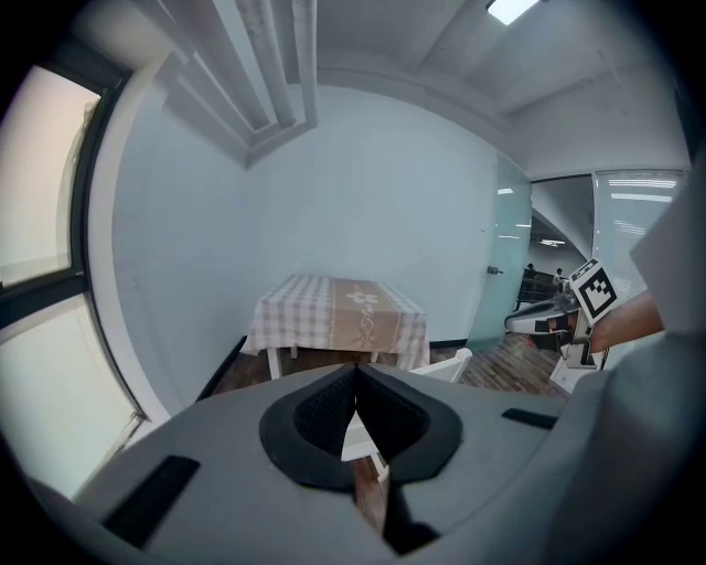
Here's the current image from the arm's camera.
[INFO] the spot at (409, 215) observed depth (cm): 136.6
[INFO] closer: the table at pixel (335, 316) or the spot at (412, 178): table at pixel (335, 316)
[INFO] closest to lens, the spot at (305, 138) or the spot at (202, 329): spot at (202, 329)
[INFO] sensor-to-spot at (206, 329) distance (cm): 81.5
